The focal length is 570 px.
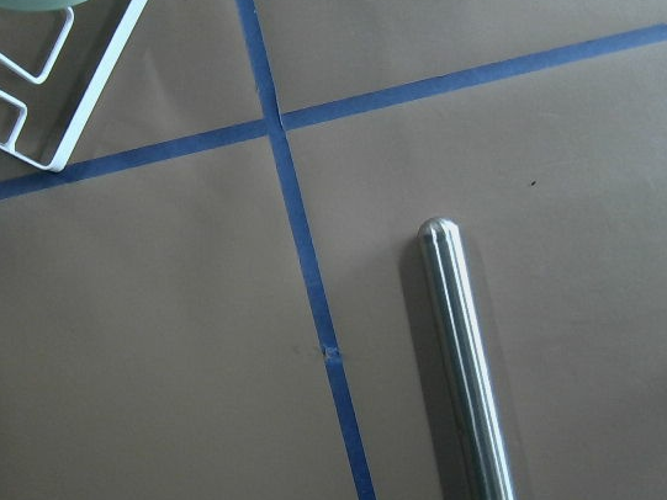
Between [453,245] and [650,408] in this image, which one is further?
[650,408]

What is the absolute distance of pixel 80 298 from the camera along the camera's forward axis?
320 millimetres

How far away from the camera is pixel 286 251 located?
1.063 ft

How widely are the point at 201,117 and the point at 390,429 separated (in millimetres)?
206

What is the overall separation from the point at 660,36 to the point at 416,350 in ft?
0.750

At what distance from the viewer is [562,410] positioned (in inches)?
13.03

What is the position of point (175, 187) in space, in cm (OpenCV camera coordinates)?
(-8.8, -3.5, 32.1)

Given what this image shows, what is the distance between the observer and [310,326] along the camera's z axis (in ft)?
1.066

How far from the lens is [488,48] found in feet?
1.072

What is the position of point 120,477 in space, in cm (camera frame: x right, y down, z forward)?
(-12.1, 12.9, 32.1)

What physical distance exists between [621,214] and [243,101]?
22.6 cm

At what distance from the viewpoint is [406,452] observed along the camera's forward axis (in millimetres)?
328

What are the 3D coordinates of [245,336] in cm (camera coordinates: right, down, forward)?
(-5.0, 4.9, 32.4)

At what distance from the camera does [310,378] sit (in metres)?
0.325

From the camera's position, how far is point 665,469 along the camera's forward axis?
334mm

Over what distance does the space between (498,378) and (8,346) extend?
0.911 feet

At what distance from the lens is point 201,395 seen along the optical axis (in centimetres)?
32.3

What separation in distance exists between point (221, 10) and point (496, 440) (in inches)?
11.09

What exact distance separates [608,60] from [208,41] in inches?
8.92
